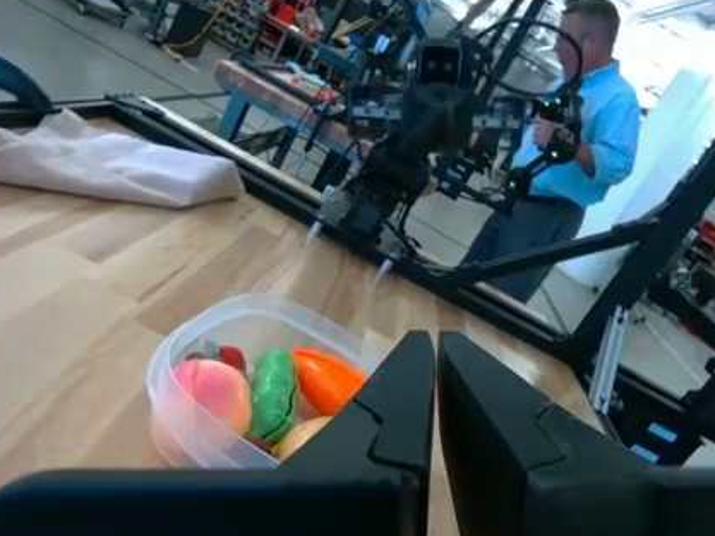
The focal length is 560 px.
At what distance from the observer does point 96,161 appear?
532mm

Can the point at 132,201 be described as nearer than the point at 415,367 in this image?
No

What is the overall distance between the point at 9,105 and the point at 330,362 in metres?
0.434

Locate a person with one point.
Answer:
(612,119)

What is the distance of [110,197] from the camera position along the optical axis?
51.8 centimetres

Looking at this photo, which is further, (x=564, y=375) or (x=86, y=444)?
(x=564, y=375)

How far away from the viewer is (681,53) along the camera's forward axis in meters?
4.169

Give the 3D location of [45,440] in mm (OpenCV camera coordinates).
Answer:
(-154, 86, 284)

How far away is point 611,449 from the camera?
0.201 feet

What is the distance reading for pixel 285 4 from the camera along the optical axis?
4.128 metres

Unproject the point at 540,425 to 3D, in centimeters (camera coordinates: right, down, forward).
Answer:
(2.3, 1.9, 6.7)

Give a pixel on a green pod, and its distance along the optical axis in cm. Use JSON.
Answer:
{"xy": [271, 393], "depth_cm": 33.4}

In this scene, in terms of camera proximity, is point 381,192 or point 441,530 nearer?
point 441,530

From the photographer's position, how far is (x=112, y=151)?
0.576 meters

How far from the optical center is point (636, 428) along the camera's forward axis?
2.683 ft

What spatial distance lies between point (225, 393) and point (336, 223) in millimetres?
461

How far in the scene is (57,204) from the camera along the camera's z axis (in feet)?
1.554

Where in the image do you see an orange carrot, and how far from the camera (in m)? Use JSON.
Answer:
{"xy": [328, 379], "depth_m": 0.373}

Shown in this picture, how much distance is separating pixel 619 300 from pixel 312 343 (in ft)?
1.707

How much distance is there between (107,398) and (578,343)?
2.137 ft
